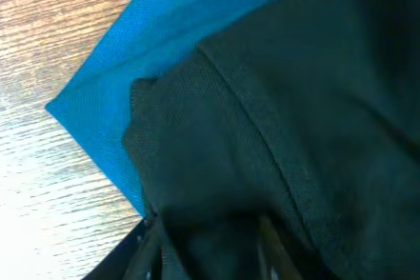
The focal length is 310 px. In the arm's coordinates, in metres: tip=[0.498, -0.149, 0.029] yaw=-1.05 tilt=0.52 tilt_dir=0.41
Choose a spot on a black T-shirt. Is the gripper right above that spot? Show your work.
Black T-shirt: at (344, 116)
Spot straight below the gripper: (214, 220)
Error right in the picture ≈ 0.048 m
Error up in the picture ≈ 0.037 m
Picture right, in the arm's axes = (cos(yaw), sin(yaw)) = (cos(-1.05), sin(-1.05)) = (0.498, -0.867)
Picture up, in the arm's axes = (-sin(yaw), cos(yaw)) = (0.867, 0.498)
Move = error right × picture right + error up × picture up = 0.048 × (0.498, -0.867) + 0.037 × (0.867, 0.498) = (0.056, -0.023) m
Target = tip + move = (0.498, -0.149) + (0.056, -0.023) = (0.554, -0.172) m
Length of the move = √(0.056² + (-0.023)²) = 0.061 m
Lined up (within 0.02 m)? 0.061 ≥ 0.02, so no
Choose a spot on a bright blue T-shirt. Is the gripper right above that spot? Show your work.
Bright blue T-shirt: at (164, 51)
Spot straight below the gripper: (214, 220)
Error right in the picture ≈ -0.020 m
Error up in the picture ≈ 0.063 m
Picture right, in the arm's axes = (cos(yaw), sin(yaw)) = (cos(-1.05), sin(-1.05)) = (0.498, -0.867)
Picture up, in the arm's axes = (-sin(yaw), cos(yaw)) = (0.867, 0.498)
Move = error right × picture right + error up × picture up = -0.020 × (0.498, -0.867) + 0.063 × (0.867, 0.498) = (0.045, 0.049) m
Target = tip + move = (0.498, -0.149) + (0.045, 0.049) = (0.543, -0.100) m
Length of the move = √(0.045² + 0.049²) = 0.067 m
Lined up (within 0.02 m)? 0.067 ≥ 0.02, so no
